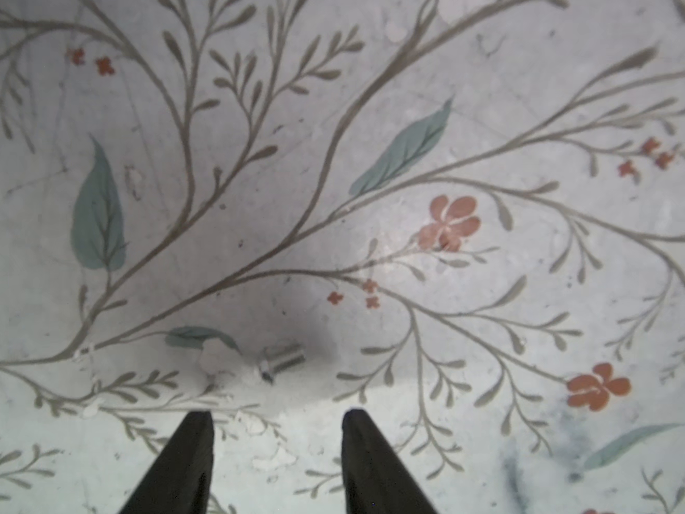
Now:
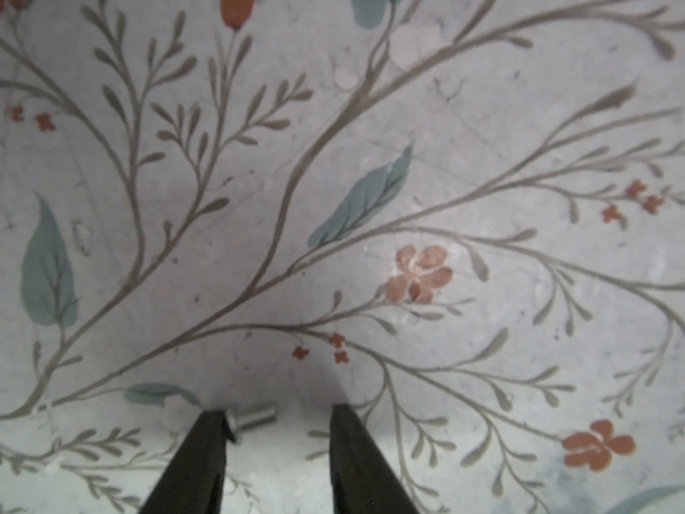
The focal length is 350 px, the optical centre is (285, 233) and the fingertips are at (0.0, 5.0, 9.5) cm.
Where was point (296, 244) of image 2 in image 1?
[338, 192]
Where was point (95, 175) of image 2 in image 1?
[150, 121]
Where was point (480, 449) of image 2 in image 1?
[493, 390]
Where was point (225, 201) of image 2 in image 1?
[274, 149]
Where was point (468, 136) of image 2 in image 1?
[504, 90]
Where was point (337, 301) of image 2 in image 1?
[372, 248]
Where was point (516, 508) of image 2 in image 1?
[521, 446]
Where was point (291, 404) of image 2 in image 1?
[323, 348]
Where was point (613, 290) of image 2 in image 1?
[623, 241]
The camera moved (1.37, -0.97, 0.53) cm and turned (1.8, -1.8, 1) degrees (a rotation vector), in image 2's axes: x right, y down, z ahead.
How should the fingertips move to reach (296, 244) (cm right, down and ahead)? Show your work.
In image 1: (338, 192)
Lens distortion: small
Corrected for the turn = (338, 192) rotated by (-1.8, 1.8, -1) degrees = (348, 202)
Shift in x = 348 - 296 = 52 px
Pixels from centre = 348 - 285 = 63 px
Depth = (focal length * move right - pixels from centre * move ahead) / shift = (350 * 1.37 - 63 * 0.53) / 52 = (479.5 - 33.39) / 52 = 446.11 / 52 = 8.6 cm
Right of the camera = (x - centre x) * depth / focal length = (296 - 285) * 8.6 / 350 = 0.3 cm
Down from the camera = (y - centre y) * depth / focal length = (244 - 233) * 8.6 / 350 = 0.3 cm
Offset = (right, down, depth) - fingertips = (0.3, 0.3, 8.6) - (0.0, 5.0, 9.5) = (0.3, -4.7, -0.9) cm
Between the fingers? no
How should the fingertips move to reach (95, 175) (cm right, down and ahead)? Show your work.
In image 1: (150, 121)
Lens distortion: small
Corrected for the turn = (150, 121) rotated by (-1.8, 1.8, -1) degrees = (162, 136)
Shift in x = 162 - 95 = 67 px
Pixels from centre = 162 - 285 = -123 px
Depth = (focal length * move right - pixels from centre * move ahead) / shift = (350 * 1.37 - (-123) * 0.53) / 67 = (479.5 - (-65.19)) / 67 = 544.69 / 67 = 8.1 cm
Right of the camera = (x - centre x) * depth / focal length = (95 - 285) * 8.1 / 350 = -4.4 cm
Down from the camera = (y - centre y) * depth / focal length = (175 - 233) * 8.1 / 350 = -1.3 cm
Offset = (right, down, depth) - fingertips = (-4.4, -1.3, 8.1) - (0.0, 5.0, 9.5) = (-4.4, -6.3, -1.4) cm
Between the fingers? no
